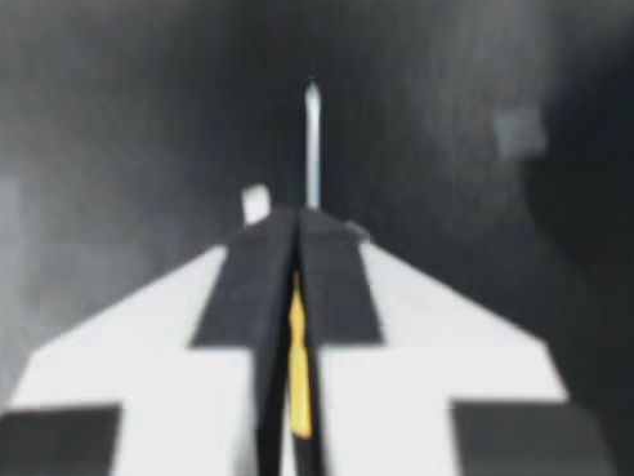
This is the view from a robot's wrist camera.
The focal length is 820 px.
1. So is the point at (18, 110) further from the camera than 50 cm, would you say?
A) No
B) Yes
A)
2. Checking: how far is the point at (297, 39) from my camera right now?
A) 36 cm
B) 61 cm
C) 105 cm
A)
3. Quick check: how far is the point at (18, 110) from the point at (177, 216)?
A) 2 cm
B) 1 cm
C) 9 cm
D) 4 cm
C)
